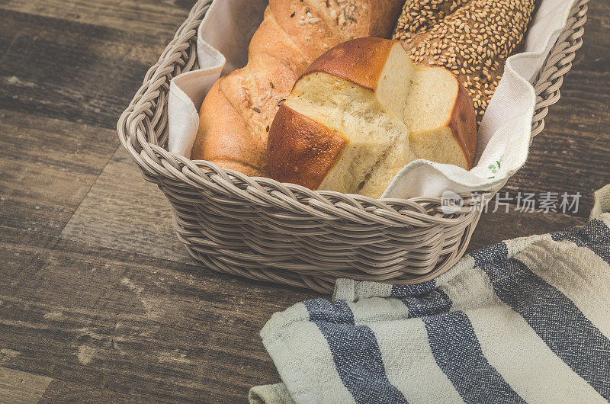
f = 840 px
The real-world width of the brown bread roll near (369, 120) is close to 4.1 inches.
